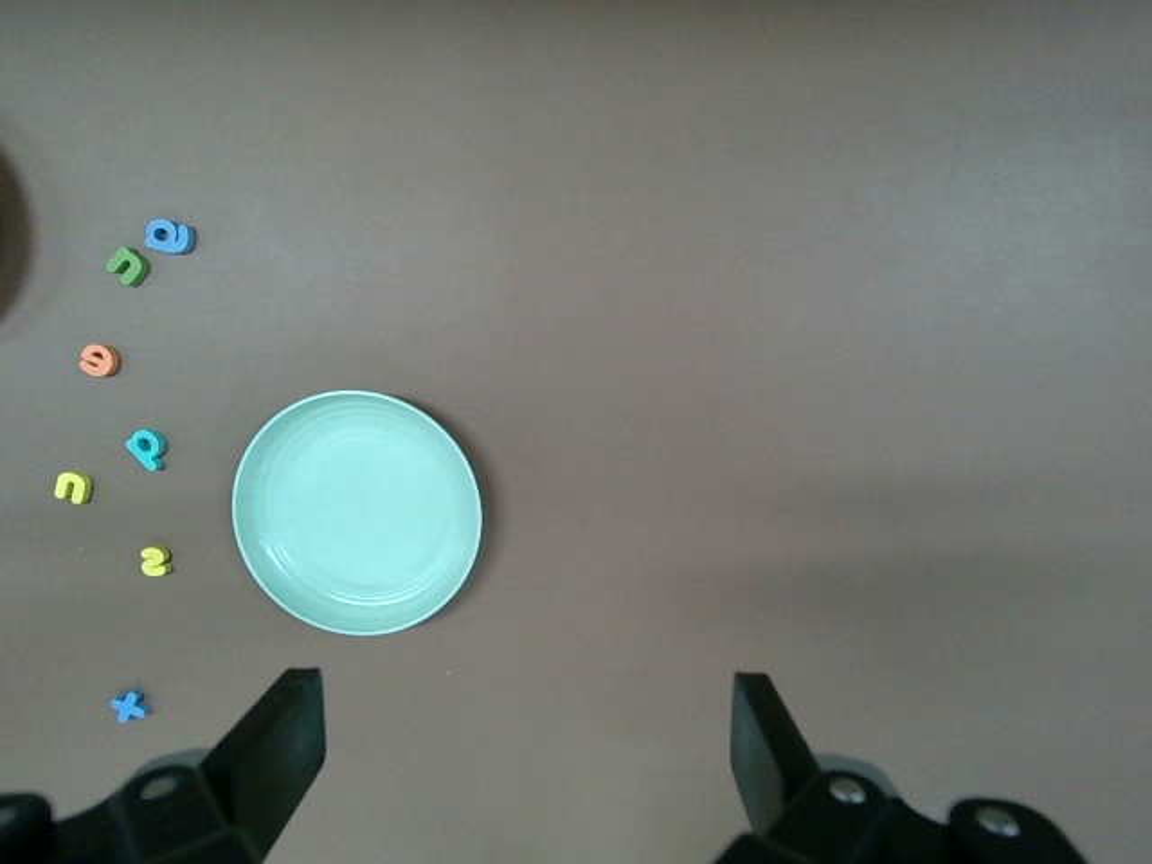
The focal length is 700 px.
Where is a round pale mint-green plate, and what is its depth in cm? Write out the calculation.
Location: (357, 521)
Edge pixels: (233, 513), (481, 513)
Apparent span = 481 − 233 = 248 px
True span ≈ 19.8 cm
Depth = focal length × true span / apparent span = 700 × 19.8 / 248 = 55.9 cm
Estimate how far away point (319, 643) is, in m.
0.590
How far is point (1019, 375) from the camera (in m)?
0.548
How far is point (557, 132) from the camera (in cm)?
53.1
